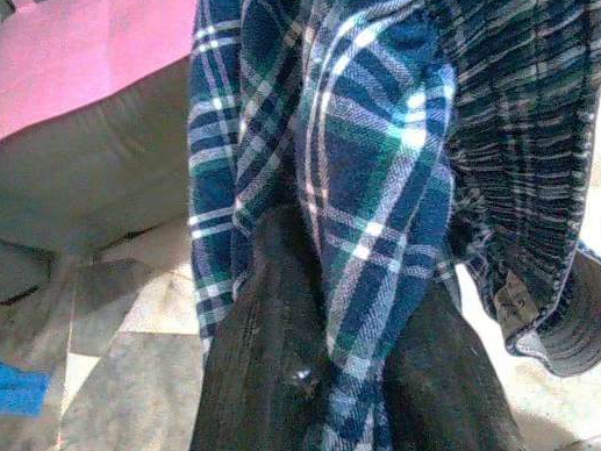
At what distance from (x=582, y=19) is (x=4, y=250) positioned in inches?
43.51

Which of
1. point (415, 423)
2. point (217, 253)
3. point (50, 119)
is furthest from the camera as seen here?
point (50, 119)

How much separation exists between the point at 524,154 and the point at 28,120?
75.5 centimetres

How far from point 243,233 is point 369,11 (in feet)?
0.20

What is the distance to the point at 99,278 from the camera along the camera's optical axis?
109.6 cm

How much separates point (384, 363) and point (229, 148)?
0.223ft

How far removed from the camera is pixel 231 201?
11.4 centimetres

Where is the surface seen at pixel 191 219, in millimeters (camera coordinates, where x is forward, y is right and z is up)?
(119, -28, 2)

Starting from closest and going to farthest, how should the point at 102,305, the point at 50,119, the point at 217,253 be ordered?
1. the point at 217,253
2. the point at 50,119
3. the point at 102,305

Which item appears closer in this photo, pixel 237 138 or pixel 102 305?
pixel 237 138

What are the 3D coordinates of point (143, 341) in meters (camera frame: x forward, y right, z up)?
(0.989, -0.329, -0.241)

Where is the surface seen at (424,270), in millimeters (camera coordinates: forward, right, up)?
(64, 17, -6)

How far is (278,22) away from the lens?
0.316ft

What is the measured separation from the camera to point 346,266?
0.201ft

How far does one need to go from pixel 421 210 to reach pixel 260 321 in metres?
0.03

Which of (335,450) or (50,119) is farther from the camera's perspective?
(50,119)

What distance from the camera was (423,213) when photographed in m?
0.06

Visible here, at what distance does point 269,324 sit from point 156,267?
1034mm

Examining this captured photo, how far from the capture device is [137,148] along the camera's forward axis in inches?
29.28

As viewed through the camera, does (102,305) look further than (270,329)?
Yes

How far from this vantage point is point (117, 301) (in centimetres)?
105.0

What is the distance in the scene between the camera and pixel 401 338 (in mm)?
64

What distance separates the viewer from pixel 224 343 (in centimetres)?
6.4
